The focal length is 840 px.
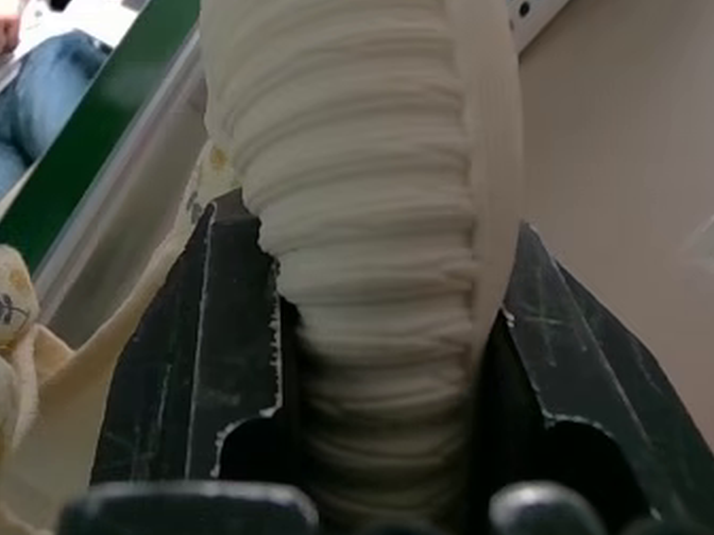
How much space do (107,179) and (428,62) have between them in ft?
1.40

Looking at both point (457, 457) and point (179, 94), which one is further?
point (179, 94)

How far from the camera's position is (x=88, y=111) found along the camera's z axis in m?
0.52

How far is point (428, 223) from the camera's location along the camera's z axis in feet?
0.21

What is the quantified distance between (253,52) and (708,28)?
1.313 ft

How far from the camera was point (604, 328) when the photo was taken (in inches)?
2.77

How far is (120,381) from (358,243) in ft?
0.07

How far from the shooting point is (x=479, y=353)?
6.8cm

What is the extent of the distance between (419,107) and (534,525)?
3.1 centimetres

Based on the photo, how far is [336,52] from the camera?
0.222ft

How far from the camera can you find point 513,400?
0.07m

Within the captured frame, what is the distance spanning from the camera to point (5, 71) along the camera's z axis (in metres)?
1.15

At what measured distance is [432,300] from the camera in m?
0.07

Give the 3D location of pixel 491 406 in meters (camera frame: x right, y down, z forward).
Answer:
(0.011, 0.011, 0.069)

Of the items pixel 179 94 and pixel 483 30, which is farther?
pixel 179 94

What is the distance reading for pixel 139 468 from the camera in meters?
0.06

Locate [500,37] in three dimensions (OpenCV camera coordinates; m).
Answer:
(0.012, -0.019, 0.069)

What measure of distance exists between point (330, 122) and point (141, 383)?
0.082 ft

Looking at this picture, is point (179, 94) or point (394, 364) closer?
point (394, 364)

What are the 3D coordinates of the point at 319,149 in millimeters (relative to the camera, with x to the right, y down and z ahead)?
(-3, -10, 67)
